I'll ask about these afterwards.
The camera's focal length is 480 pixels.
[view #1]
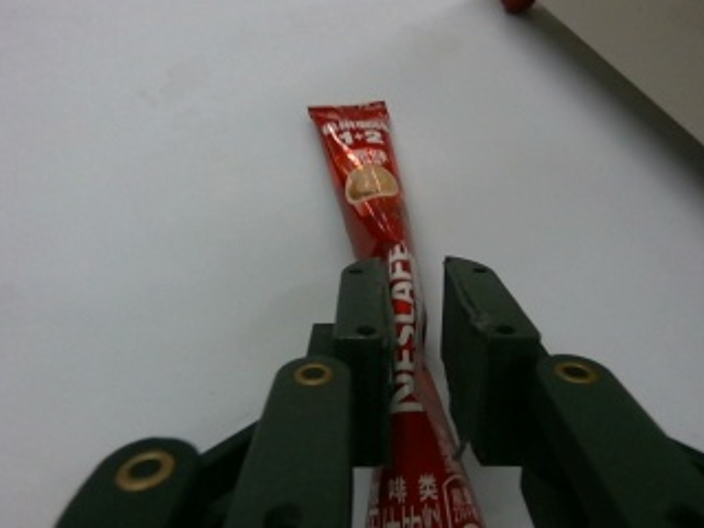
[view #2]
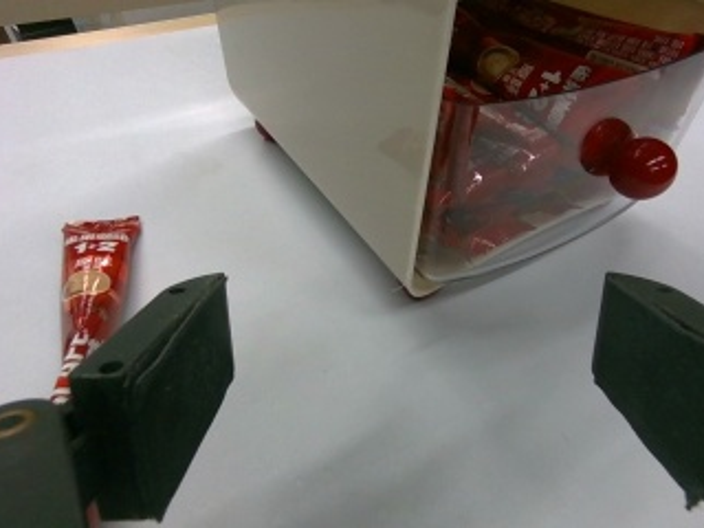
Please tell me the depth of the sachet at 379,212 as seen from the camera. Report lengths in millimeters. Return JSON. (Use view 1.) {"value_mm": 103}
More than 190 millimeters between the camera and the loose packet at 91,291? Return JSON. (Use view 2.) {"value": false}
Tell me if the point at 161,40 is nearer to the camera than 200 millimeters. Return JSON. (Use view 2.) {"value": false}
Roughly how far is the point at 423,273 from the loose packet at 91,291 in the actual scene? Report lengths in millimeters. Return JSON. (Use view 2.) {"value_mm": 102}
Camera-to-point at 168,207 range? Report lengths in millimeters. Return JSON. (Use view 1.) {"value_mm": 148}
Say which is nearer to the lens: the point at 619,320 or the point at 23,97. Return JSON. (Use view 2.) {"value": "point at 619,320"}
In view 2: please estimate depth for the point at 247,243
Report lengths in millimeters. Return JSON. {"value_mm": 191}
